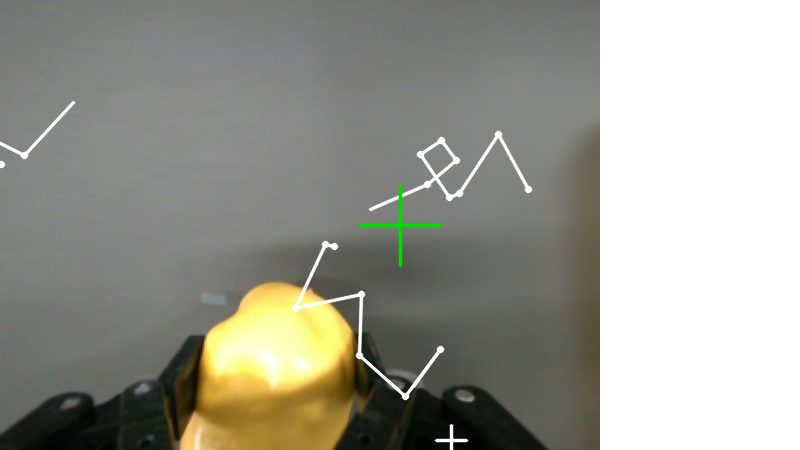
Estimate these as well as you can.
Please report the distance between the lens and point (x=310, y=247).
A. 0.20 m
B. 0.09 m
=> A. 0.20 m
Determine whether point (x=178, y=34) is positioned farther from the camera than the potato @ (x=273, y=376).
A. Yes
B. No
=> A. Yes
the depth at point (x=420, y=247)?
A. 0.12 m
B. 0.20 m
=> B. 0.20 m
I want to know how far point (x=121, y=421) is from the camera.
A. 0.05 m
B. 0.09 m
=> B. 0.09 m
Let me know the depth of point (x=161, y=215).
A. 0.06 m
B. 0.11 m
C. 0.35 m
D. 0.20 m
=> D. 0.20 m
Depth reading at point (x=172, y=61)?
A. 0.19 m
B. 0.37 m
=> A. 0.19 m
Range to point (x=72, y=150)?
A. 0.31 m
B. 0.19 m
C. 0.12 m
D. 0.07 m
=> B. 0.19 m
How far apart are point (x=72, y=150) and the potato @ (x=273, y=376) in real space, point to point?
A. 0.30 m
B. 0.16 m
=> B. 0.16 m
